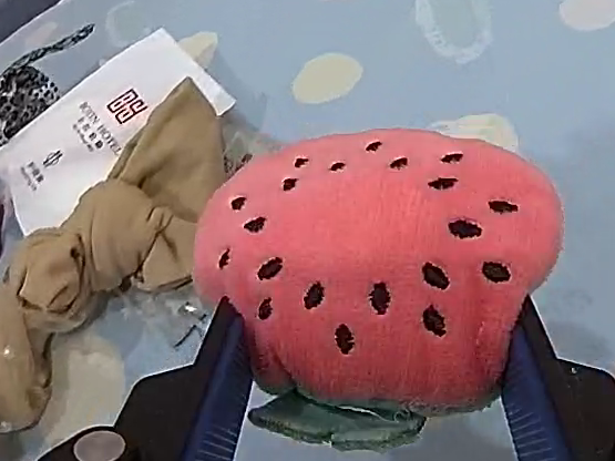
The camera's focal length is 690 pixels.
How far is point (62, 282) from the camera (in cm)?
24.5
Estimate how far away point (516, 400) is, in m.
0.101
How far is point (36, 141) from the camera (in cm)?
29.3
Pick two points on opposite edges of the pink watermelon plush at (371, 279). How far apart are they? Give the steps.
True span ≈ 5.1 cm
Edges: (351, 408), (396, 130)
Apparent span = √((396 − 351)² + (408 − 130)²) = 282 px
